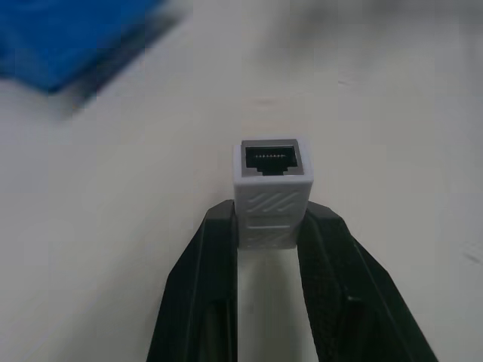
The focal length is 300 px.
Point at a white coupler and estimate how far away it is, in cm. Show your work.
Location: (272, 188)
Edges: (234, 193), (309, 193)
Size in pixels = 309 - 234 = 75 px
Actual size ≈ 2.0 cm
Depth = focal length · actual size / size in pixels = 300 · 2.0 / 75 = 8.0 cm
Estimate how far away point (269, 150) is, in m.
0.08
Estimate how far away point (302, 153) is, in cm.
8.0
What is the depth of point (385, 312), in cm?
5.8
